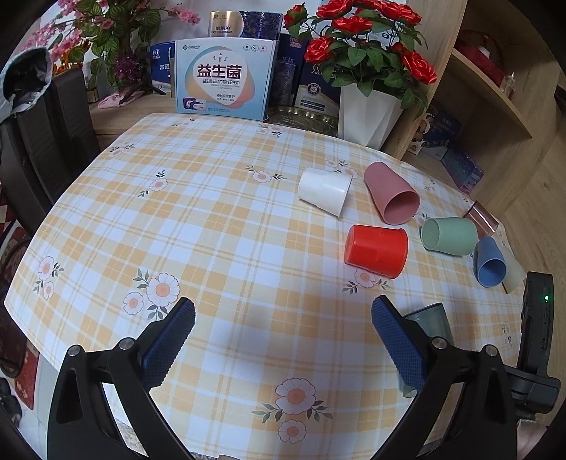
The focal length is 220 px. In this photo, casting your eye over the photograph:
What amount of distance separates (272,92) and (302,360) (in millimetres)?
689

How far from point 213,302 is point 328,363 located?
0.437 feet

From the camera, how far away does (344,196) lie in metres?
0.268

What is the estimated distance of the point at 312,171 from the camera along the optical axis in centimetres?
29.3

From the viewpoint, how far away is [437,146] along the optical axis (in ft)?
2.119

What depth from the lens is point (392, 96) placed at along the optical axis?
343 mm

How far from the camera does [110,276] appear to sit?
195 millimetres

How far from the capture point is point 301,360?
0.616ft

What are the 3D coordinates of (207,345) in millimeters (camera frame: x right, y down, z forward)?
(-71, 106, 180)

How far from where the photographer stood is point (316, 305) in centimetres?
22.8

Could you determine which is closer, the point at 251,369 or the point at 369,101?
the point at 251,369

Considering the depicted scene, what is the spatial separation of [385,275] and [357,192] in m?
0.175

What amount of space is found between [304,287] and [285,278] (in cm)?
2.3

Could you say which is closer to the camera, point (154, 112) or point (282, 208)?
point (282, 208)

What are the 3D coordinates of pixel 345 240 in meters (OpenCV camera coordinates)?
(0.088, 0.008, 0.292)

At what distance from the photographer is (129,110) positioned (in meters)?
0.533

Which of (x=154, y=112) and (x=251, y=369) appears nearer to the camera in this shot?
(x=251, y=369)

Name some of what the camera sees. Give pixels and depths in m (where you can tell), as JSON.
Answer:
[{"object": "round table", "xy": [226, 226], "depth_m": 0.270}, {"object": "dark chair", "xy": [46, 141]}]
